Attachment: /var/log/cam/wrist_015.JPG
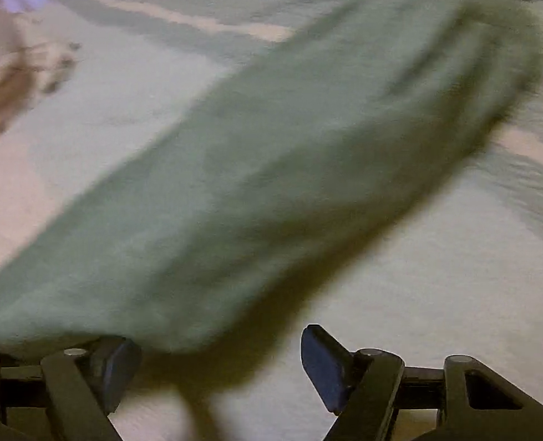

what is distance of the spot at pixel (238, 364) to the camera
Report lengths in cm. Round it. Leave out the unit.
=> 20
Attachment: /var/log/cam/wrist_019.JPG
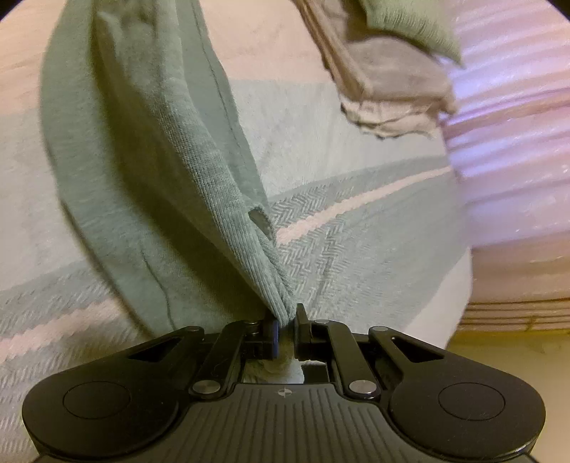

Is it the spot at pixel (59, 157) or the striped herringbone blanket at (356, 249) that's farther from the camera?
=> striped herringbone blanket at (356, 249)
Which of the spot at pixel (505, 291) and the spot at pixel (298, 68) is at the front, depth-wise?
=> spot at pixel (298, 68)
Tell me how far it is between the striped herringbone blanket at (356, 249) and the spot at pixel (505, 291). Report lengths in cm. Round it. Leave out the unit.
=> 145
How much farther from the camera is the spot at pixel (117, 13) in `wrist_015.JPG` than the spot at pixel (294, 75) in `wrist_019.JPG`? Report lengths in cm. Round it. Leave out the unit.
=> 13
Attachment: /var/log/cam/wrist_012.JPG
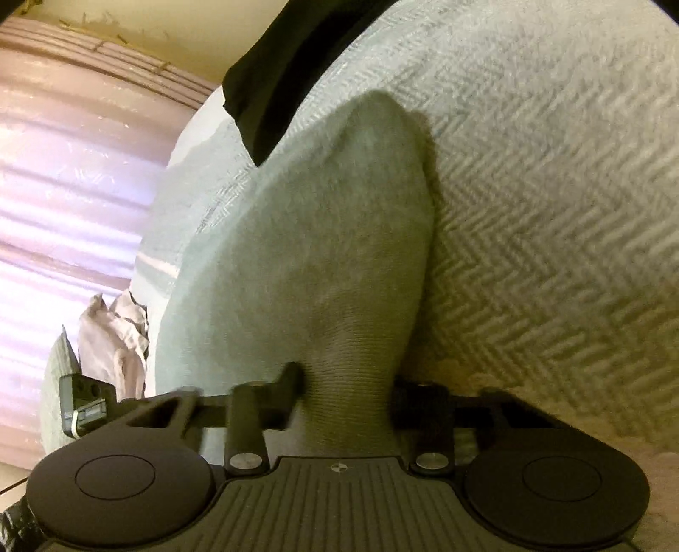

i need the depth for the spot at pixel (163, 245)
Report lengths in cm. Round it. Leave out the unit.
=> 77
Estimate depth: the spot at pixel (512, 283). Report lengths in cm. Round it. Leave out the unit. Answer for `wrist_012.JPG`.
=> 13
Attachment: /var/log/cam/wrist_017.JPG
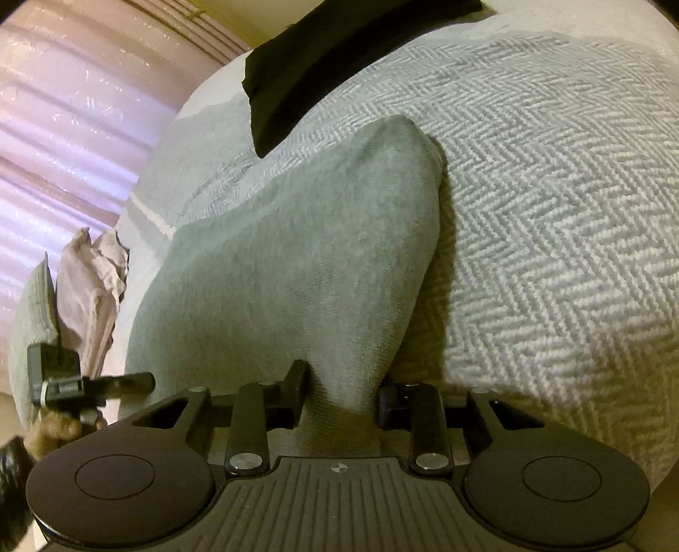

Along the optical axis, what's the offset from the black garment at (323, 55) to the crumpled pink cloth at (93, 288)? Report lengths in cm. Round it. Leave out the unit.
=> 35
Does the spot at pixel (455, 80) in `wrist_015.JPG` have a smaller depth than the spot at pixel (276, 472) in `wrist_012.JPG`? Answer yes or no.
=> No
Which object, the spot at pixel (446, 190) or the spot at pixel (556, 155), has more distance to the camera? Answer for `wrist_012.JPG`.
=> spot at pixel (446, 190)
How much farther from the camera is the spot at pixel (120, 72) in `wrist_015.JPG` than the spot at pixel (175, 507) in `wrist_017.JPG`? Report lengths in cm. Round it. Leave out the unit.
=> 44
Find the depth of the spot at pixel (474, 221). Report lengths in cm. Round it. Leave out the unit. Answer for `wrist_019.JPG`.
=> 132
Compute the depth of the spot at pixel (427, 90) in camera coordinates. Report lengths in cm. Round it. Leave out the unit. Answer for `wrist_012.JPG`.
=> 19
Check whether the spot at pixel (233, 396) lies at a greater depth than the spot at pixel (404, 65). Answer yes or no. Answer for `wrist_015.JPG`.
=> No
